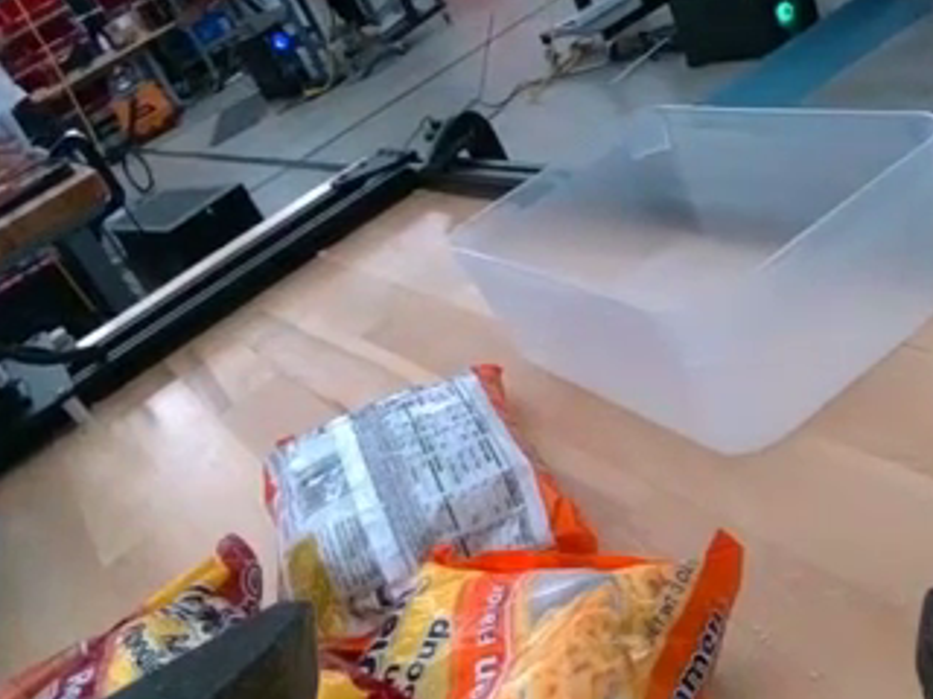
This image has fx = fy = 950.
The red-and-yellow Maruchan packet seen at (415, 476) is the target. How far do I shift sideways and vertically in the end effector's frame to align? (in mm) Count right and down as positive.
-49, 59
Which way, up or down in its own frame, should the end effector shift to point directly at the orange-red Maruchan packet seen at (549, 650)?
down
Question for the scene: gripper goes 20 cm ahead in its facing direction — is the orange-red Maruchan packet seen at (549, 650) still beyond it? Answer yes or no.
no
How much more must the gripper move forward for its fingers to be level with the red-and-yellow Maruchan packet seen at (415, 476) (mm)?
223
